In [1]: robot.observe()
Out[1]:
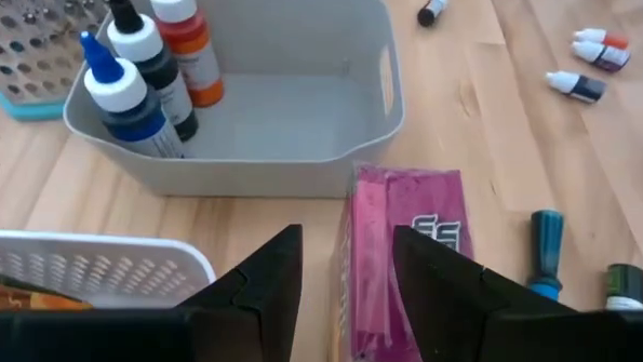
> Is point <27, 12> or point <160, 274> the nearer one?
Point <160, 274>
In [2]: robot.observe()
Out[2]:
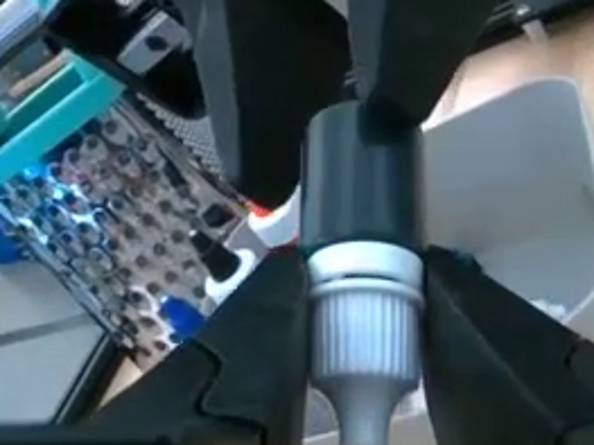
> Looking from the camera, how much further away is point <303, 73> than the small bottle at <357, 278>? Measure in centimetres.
4.9 cm
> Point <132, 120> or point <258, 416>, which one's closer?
Point <258, 416>
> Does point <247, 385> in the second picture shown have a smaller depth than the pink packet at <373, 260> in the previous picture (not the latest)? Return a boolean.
True
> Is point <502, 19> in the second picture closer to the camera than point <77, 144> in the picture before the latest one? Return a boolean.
False
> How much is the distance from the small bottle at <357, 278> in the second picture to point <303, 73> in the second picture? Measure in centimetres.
6.2 cm
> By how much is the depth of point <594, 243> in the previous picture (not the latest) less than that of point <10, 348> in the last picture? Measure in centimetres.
280.5 cm
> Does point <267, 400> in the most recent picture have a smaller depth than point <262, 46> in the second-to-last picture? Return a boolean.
True
